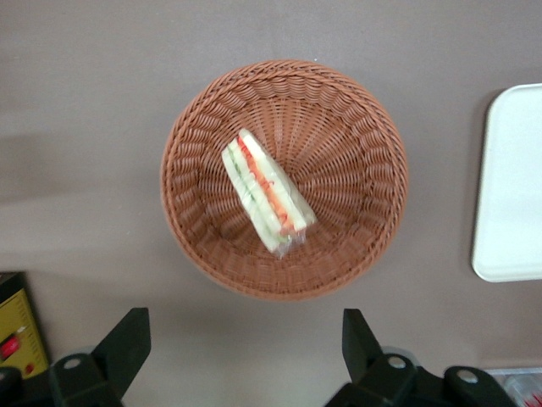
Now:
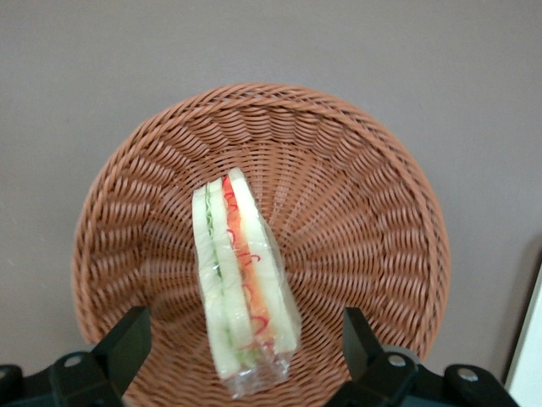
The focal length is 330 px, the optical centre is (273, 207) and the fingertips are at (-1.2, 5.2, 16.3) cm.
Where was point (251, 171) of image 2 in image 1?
[254, 126]
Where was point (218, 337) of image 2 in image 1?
[262, 232]
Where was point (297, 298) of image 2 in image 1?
[311, 199]
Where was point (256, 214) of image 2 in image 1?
[264, 156]
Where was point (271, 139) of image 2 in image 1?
[260, 98]
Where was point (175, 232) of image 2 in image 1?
[219, 183]
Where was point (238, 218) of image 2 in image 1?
[254, 162]
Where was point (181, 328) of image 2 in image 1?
[244, 240]
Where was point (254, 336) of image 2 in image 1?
[282, 226]
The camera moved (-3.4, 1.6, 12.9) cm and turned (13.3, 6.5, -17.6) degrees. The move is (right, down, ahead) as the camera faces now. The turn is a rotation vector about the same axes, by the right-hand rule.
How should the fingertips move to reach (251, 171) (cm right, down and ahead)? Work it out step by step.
In image 1: (254, 126)
Lens distortion: small
Without the rotation = (254, 126) rotated by (-13.3, -6.5, 17.6) degrees = (231, 195)
Disparity in y = 195 − 171 = 24 px
Pixels from centre = 195 − 207 = -12 px
Depth = (focal length × move down − pixels from centre × move ahead) ÷ disparity = (330 × 1.6 − (-12) × 12.9) ÷ 24 = (528 − (-154.8)) ÷ 24 = 682.8 ÷ 24 = 28.4 cm
Right of the camera = (x − centre x) × depth ÷ focal length = (251 − 273) × 28.4 ÷ 330 = -1.9 cm
Down from the camera = (y − centre y) × depth ÷ focal length = (171 − 207) × 28.4 ÷ 330 = -3.1 cm
Offset = (right, down, depth) − fingertips = (-1.9, -3.1, 28.4) − (-1.2, 5.2, 16.3) = (-0.7, -8.3, 12.1) cm
Would the fingertips close on that exact spot? no
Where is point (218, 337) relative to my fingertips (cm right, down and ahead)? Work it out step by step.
In image 1: (262, 232)
Lens distortion: small
Without the rotation = (262, 232) rotated by (-13.3, -6.5, 17.6) degrees = (204, 301)
Disparity in y = 301 − 337 = -36 px
Pixels from centre = 301 − 207 = 94 px
Depth = (focal length × move down − pixels from centre × move ahead) ÷ disparity = (330 × 1.6 − 94 × 12.9) ÷ (-36) = (528 − 1212.6) ÷ (-36) = -684.6 ÷ (-36) = 19.0 cm
Right of the camera = (x − centre x) × depth ÷ focal length = (218 − 273) × 19.0 ÷ 330 = -3.2 cm
Down from the camera = (y − centre y) × depth ÷ focal length = (337 − 207) × 19.0 ÷ 330 = 7.5 cm
Offset = (right, down, depth) − fingertips = (-3.2, 7.5, 19.0) − (-1.2, 5.2, 16.3) = (-2.0, 2.3, 2.7) cm
Would the fingertips close on that exact spot? no
